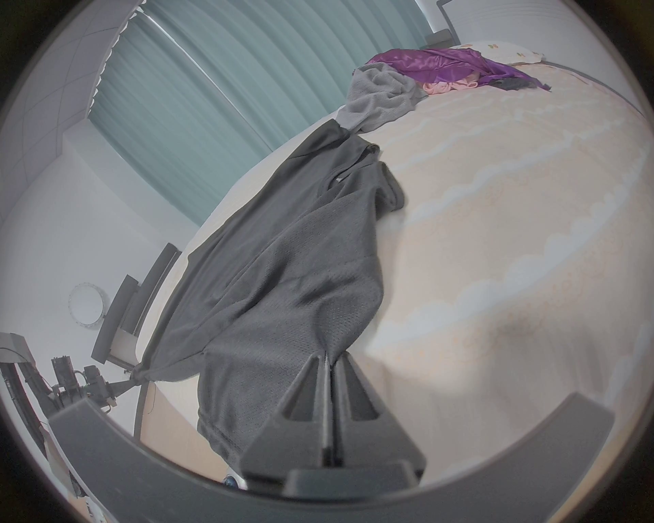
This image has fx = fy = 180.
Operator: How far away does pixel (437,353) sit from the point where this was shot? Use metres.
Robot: About 0.068 m from the camera.
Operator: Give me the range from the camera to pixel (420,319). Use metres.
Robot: Estimated at 0.083 m.
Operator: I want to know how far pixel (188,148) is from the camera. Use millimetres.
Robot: About 1359 mm from the camera.
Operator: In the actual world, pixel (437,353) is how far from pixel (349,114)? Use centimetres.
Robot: My estimate is 40.9 cm.
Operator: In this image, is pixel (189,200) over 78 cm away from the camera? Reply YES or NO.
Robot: YES.
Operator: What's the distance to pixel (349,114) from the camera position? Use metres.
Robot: I'd estimate 0.293 m.
